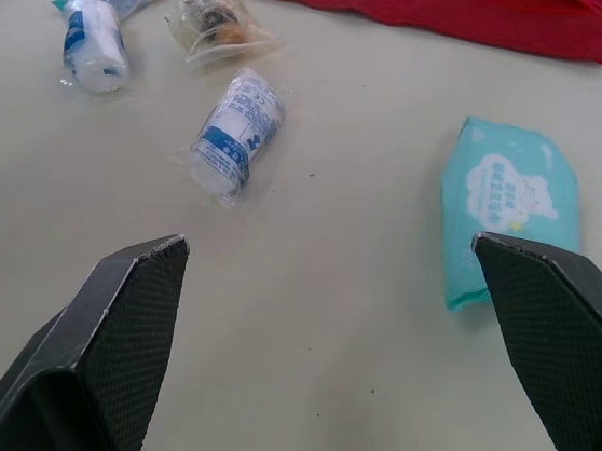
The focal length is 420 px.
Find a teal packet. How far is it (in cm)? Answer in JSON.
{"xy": [508, 182], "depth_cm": 16.4}
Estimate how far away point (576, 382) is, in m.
0.066
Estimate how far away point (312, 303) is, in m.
0.160
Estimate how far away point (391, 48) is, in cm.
27.3
